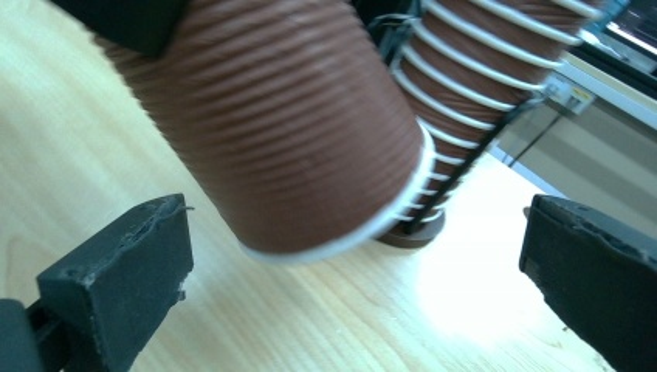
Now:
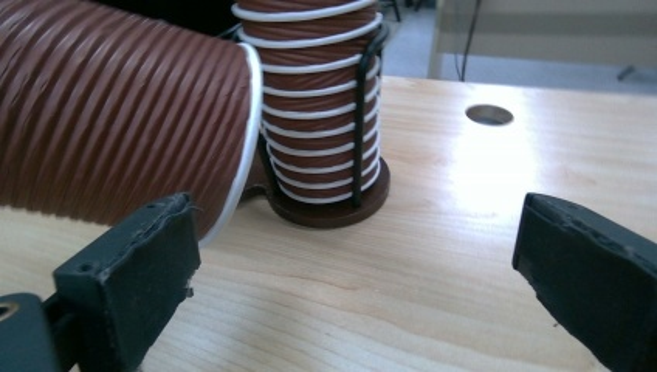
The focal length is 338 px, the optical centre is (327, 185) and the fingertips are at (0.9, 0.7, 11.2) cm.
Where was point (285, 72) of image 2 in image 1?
[440, 81]
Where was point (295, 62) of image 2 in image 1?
[454, 77]
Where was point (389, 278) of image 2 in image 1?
[406, 310]
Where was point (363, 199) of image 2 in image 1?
[417, 229]
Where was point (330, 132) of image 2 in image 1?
[438, 156]
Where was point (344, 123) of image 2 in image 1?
[455, 155]
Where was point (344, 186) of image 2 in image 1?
[412, 209]
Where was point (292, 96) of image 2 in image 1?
[426, 104]
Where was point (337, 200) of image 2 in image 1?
[400, 219]
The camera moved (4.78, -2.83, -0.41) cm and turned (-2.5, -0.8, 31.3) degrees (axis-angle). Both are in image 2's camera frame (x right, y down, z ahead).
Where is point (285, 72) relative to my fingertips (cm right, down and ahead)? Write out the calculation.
In image 1: (440, 81)
Lens distortion: small
Without the rotation = (440, 81) rotated by (2.5, 0.8, -31.3) degrees = (371, 19)
Disparity in x = 371 − 285 = 86 px
Pixels from centre = 371 − 327 = 44 px
Depth = (focal length × move right − pixels from centre × move ahead) / disparity = (338 × 4.78 − 44 × (-0.41)) / 86 = (1615.64 − (-18.04)) / 86 = 1633.68 / 86 = 19.0 cm
Right of the camera = (x − centre x) × depth / focal length = (285 − 327) × 19.0 / 338 = -2.4 cm
Down from the camera = (y − centre y) × depth / focal length = (72 − 185) × 19.0 / 338 = -6.4 cm
Offset = (right, down, depth) − fingertips = (-2.4, -6.4, 19.0) − (0.9, 0.7, 11.2) = (-3.3, -7.1, 7.8) cm
Between the fingers? no
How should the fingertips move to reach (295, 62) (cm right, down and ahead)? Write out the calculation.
In image 1: (454, 77)
Lens distortion: small
Without the rotation = (454, 77) rotated by (2.5, 0.8, -31.3) degrees = (381, 8)
Disparity in x = 381 − 295 = 86 px
Pixels from centre = 381 − 327 = 54 px
Depth = (focal length × move right − pixels from centre × move ahead) / disparity = (338 × 4.78 − 54 × (-0.41)) / 86 = (1615.64 − (-22.14)) / 86 = 1637.78 / 86 = 19.0 cm
Right of the camera = (x − centre x) × depth / focal length = (295 − 327) × 19.0 / 338 = -1.8 cm
Down from the camera = (y − centre y) × depth / focal length = (62 − 185) × 19.0 / 338 = -6.9 cm
Offset = (right, down, depth) − fingertips = (-1.8, -6.9, 19.0) − (0.9, 0.7, 11.2) = (-2.7, -7.6, 7.8) cm
Between the fingers? no
